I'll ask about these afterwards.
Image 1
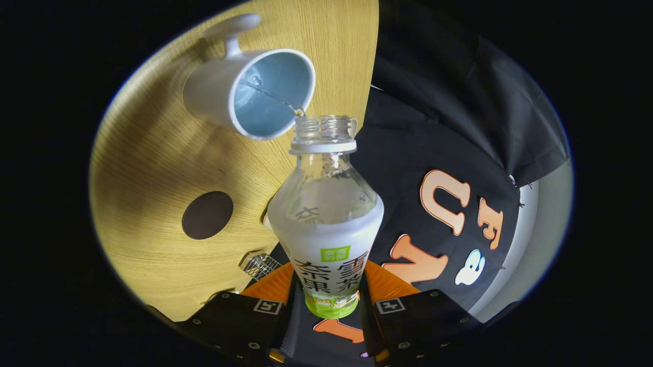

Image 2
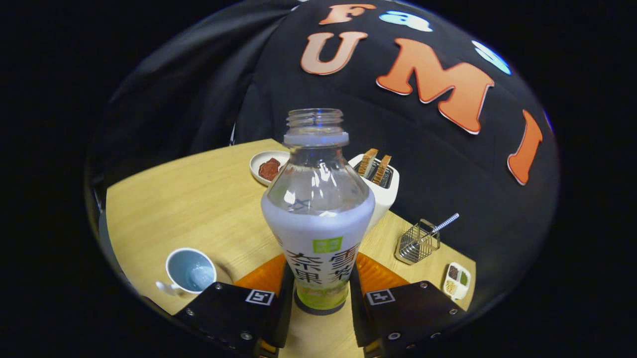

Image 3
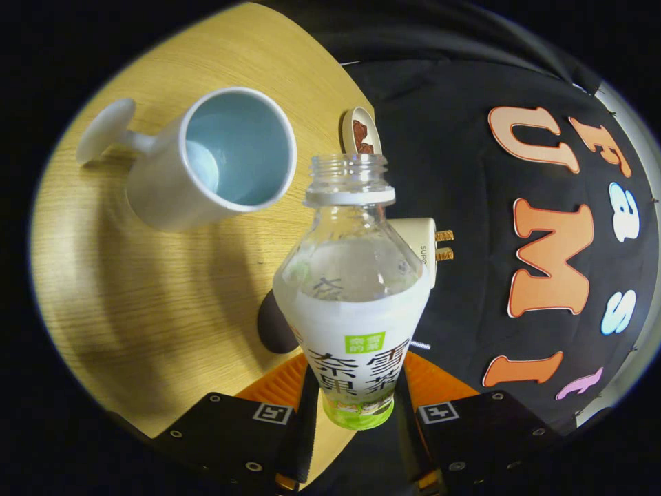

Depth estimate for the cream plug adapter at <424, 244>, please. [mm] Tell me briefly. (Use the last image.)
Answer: The cream plug adapter at <424, 244> sits about 304 millimetres away.
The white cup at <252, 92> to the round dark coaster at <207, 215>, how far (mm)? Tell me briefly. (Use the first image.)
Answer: Around 206 millimetres, point to point.
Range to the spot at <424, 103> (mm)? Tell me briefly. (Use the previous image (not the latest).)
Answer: Somewhere near 341 millimetres.
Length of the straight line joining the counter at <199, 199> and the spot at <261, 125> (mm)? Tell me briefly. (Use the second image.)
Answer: Estimated: 599 millimetres.
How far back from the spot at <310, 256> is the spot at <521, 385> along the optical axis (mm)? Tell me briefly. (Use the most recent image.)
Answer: Approximately 309 millimetres.
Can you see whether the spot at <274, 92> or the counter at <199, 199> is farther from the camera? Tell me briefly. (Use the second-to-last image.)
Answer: I think the spot at <274, 92>.
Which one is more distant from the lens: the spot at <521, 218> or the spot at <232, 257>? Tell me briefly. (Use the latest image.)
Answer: The spot at <521, 218> is the more distant one.
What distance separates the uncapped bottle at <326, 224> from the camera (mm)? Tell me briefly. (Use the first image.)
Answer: The depth is 67 millimetres.
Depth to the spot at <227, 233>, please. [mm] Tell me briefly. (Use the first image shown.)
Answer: The depth is 276 millimetres.
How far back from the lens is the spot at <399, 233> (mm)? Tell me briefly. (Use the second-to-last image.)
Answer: The camera is 398 millimetres from the spot at <399, 233>.
